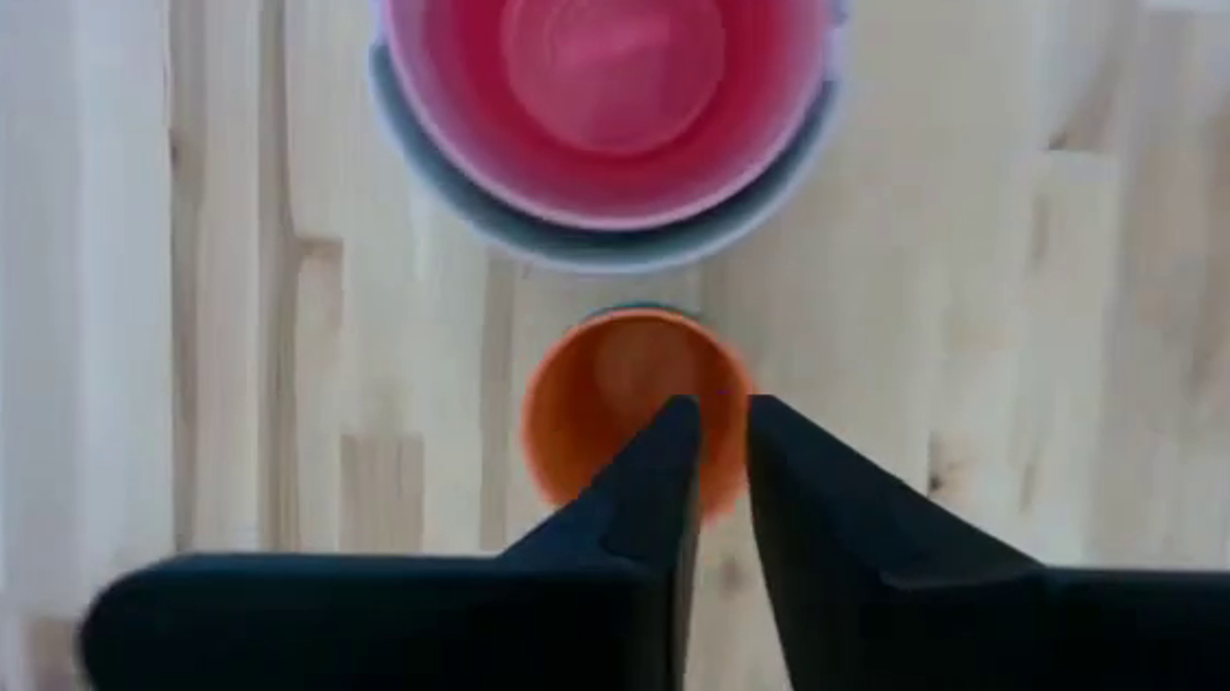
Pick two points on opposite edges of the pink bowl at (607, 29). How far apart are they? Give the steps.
Actual size ≈ 14.4 cm
Opposite edges: (398, 68), (825, 68)
Size in pixels = 825 − 398 = 427 px
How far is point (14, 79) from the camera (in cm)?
34.8
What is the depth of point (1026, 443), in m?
0.370
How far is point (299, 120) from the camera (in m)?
0.352
